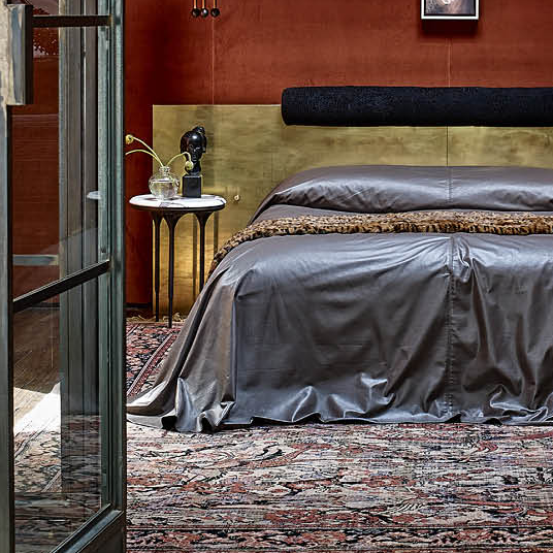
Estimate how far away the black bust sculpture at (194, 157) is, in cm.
648.4
